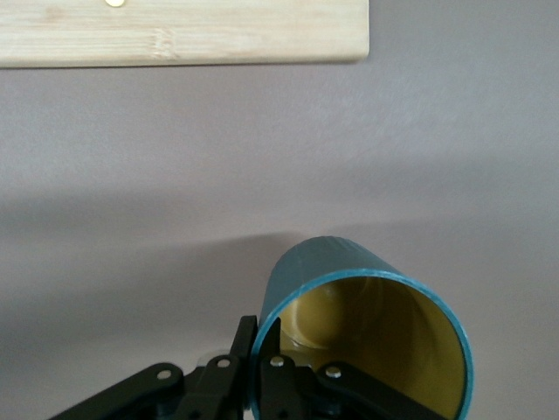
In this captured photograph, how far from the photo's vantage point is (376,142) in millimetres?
262

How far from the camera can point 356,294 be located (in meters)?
0.204

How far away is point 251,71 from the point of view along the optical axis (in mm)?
242

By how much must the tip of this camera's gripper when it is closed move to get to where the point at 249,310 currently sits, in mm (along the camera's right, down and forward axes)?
(-15, 19, 105)

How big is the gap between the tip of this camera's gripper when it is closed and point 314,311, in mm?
50

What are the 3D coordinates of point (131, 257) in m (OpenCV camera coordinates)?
(-0.112, 0.035, 0.251)

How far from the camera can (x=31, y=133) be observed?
0.231 metres

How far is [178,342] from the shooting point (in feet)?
0.871

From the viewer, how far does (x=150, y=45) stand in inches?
8.56

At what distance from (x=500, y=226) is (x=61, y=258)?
0.351 meters

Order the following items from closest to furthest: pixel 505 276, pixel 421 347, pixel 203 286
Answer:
pixel 421 347, pixel 203 286, pixel 505 276

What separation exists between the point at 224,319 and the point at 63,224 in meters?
0.138

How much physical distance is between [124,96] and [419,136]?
0.222 m

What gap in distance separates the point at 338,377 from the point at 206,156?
0.605ft

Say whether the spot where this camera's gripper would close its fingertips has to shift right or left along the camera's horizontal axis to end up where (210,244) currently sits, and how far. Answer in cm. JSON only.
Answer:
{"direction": "left", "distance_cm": 4.3}

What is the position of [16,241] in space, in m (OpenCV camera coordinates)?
(-0.190, 0.021, 0.240)

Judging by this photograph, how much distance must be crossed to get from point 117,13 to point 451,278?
319 millimetres

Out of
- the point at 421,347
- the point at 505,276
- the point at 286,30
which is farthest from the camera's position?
the point at 505,276

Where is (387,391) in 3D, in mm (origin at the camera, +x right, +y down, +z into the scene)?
(31, 53, 99)

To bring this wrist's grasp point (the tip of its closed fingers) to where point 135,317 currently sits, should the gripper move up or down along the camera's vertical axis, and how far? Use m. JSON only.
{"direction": "down", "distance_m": 0.021}

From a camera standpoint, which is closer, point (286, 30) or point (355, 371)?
point (355, 371)

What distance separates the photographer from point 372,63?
0.252m

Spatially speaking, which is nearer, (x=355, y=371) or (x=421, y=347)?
(x=355, y=371)

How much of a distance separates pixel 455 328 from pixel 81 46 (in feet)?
0.846

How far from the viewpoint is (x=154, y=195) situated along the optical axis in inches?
9.72

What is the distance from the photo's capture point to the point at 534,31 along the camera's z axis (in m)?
0.265

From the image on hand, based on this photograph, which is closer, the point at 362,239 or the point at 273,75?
the point at 273,75
